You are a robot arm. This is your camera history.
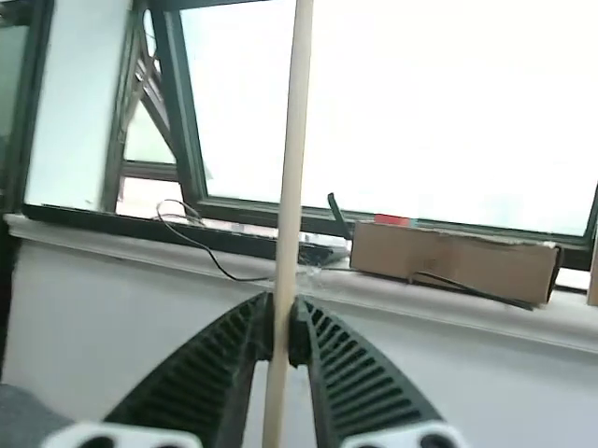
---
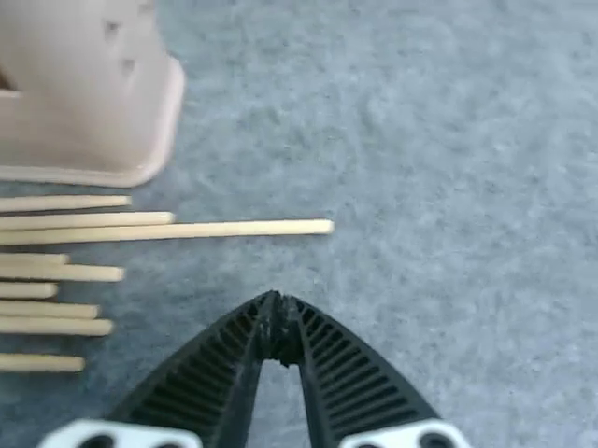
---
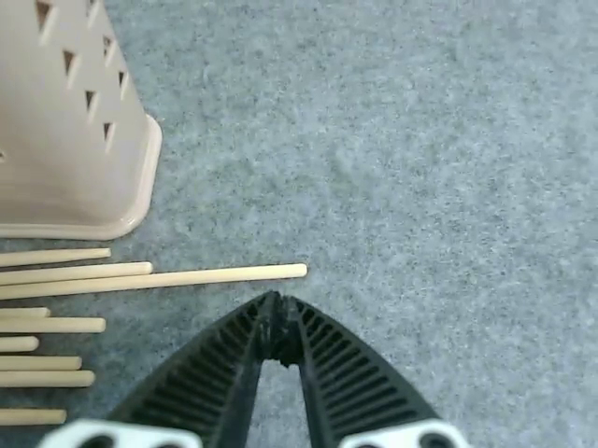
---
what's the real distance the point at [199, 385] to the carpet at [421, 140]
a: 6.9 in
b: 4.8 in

a

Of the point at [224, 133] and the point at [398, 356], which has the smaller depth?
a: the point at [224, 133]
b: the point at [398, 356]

b

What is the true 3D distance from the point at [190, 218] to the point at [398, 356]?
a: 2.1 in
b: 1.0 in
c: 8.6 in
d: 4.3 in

d

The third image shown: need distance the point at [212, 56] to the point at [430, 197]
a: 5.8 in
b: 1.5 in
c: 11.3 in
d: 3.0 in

a

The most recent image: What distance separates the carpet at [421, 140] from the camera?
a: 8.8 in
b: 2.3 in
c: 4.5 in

a

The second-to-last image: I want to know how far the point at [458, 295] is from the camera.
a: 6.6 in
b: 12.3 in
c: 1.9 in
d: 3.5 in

a

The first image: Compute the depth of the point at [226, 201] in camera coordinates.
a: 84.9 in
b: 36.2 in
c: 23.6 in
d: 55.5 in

b

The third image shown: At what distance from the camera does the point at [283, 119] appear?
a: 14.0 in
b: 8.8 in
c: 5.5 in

b

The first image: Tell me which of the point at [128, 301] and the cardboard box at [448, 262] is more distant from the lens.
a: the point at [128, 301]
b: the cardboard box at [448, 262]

a

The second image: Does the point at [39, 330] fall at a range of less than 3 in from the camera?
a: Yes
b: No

b

